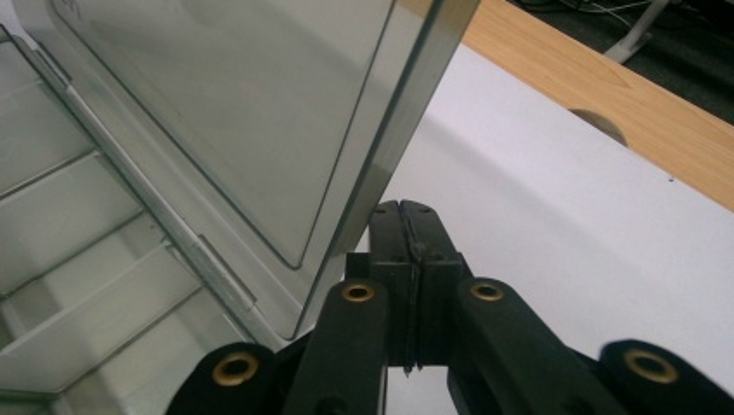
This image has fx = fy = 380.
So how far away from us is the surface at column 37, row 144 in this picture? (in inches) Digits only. 7
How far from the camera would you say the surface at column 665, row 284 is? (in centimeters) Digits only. 17
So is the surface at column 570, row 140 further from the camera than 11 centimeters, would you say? Yes
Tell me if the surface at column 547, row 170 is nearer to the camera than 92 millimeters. No
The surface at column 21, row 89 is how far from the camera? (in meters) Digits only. 0.15
